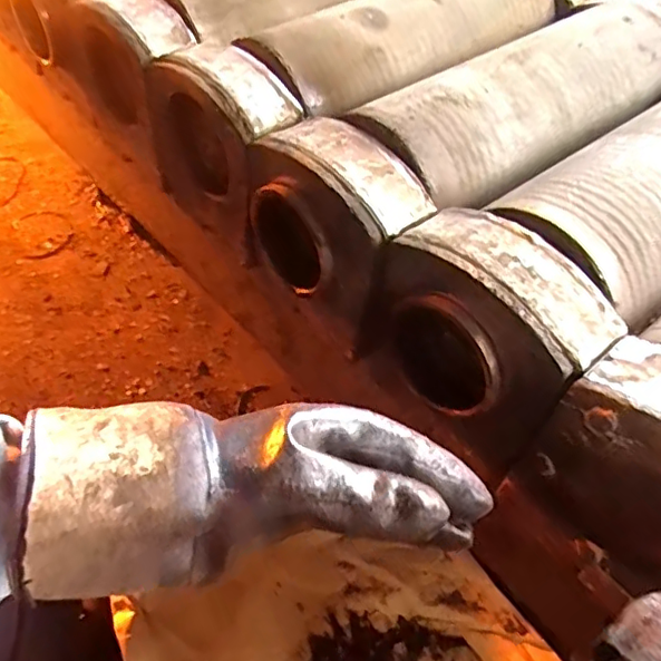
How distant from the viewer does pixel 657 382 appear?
1.276 feet

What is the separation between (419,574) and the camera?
31.08 inches

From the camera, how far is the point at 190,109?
596 millimetres

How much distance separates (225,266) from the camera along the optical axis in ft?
2.821

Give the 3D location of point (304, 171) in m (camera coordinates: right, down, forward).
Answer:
(-0.022, -0.127, 0.500)

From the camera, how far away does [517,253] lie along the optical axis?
44.2 cm

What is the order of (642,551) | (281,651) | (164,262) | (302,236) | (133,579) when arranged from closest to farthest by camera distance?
1. (133,579)
2. (642,551)
3. (302,236)
4. (281,651)
5. (164,262)

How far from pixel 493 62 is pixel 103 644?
0.743m

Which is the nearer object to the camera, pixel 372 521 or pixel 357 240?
pixel 372 521

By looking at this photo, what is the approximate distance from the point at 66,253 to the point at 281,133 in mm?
632

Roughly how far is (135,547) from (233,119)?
38.0 centimetres

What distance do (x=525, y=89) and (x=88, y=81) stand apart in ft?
1.664

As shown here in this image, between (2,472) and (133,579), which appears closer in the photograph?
(2,472)

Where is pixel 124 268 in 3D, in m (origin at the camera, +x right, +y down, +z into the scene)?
(-0.352, -0.106, 1.041)

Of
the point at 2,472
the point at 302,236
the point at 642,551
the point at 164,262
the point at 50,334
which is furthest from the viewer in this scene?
the point at 164,262

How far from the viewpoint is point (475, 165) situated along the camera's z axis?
54.4 cm

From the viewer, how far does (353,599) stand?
75.1 centimetres

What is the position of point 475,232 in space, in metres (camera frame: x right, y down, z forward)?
(0.105, -0.071, 0.463)

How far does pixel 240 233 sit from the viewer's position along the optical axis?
634 mm

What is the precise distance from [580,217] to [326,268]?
0.191m

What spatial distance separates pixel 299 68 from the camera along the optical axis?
0.591 metres

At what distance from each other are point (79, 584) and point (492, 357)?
28.7 centimetres

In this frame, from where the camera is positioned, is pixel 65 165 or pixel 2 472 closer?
pixel 2 472
